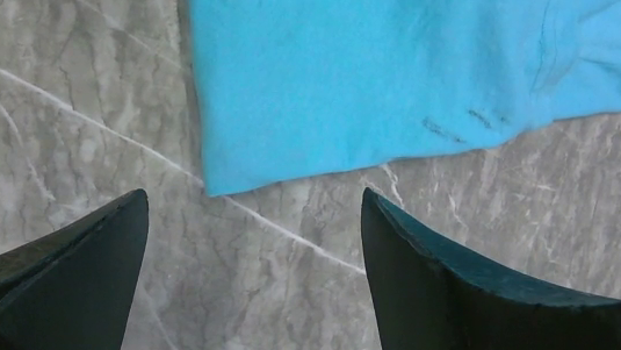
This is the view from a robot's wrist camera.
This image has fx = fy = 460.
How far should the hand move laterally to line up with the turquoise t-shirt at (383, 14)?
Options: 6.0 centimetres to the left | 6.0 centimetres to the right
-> 6.0 centimetres to the right
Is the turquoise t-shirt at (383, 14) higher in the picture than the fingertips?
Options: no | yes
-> yes
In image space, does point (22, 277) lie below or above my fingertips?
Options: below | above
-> below
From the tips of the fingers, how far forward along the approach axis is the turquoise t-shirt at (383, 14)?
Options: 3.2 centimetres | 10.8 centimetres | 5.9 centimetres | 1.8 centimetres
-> 10.8 centimetres
